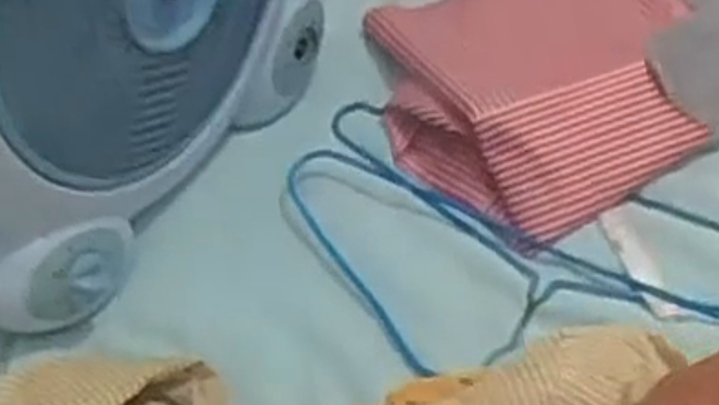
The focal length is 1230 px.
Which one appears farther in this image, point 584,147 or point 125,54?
point 584,147

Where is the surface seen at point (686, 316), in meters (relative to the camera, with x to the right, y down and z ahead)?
(0.203, 0.070, 0.762)

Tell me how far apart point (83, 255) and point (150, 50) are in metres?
0.13

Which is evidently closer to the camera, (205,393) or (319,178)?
(205,393)

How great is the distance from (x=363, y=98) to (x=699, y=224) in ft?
0.84

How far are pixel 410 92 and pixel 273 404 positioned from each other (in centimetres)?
24.6

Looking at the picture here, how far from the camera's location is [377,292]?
31.32 inches

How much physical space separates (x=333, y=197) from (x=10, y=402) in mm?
245

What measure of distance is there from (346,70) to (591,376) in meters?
0.34

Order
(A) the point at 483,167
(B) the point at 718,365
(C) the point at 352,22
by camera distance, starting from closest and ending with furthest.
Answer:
1. (B) the point at 718,365
2. (A) the point at 483,167
3. (C) the point at 352,22

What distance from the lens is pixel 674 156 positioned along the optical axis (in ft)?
2.77

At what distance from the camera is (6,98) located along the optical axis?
0.67 metres

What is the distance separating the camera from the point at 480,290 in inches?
30.97

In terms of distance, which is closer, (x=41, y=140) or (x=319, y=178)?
(x=41, y=140)

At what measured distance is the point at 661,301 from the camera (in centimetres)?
76.8

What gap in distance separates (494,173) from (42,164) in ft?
0.96

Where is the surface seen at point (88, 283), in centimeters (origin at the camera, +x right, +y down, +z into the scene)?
(-16.3, 4.8, 74.1)

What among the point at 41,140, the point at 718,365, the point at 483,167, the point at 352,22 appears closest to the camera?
the point at 718,365

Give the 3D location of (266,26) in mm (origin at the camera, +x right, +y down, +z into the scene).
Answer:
(-65, -123, 859)

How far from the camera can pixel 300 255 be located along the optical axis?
32.09 inches

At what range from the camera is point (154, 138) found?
2.538ft

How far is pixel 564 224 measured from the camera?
2.670 feet

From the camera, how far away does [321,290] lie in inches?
31.42
